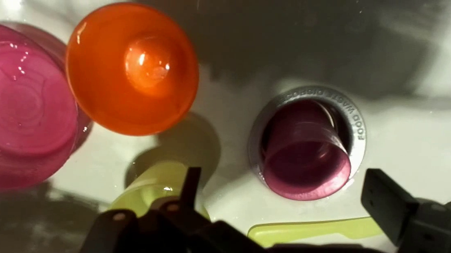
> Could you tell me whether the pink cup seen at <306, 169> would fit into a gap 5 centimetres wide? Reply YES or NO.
NO
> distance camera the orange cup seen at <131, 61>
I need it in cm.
24.7 centimetres
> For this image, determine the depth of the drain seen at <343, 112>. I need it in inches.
10.9 inches
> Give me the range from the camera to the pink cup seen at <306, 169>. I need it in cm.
29.6 centimetres
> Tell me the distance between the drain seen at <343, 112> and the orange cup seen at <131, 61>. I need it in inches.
7.6 inches
